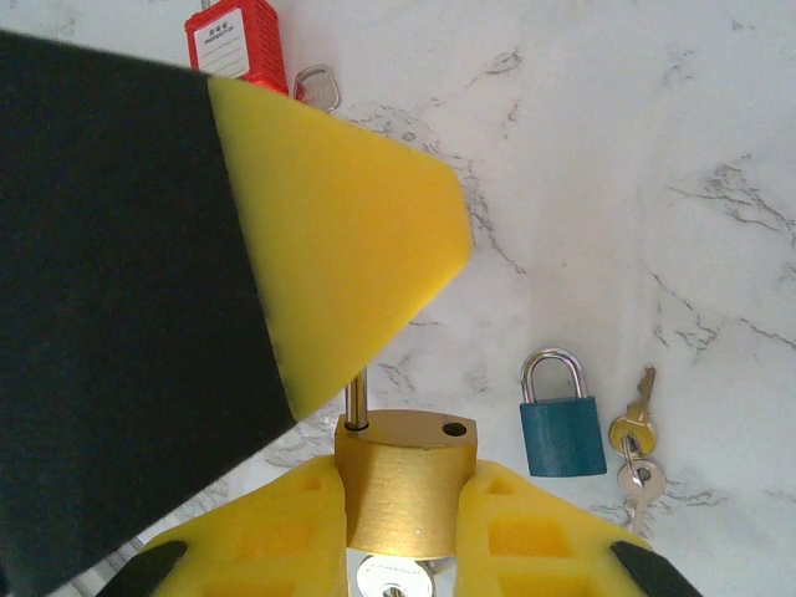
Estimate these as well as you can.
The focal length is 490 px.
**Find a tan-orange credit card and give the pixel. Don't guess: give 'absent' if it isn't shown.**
absent

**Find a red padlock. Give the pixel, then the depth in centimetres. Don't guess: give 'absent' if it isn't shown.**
236,44, 20.8 centimetres

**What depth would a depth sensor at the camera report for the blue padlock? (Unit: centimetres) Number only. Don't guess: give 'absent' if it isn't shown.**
15.9

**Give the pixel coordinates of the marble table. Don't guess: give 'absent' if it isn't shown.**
697,149

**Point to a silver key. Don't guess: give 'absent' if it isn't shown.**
396,580

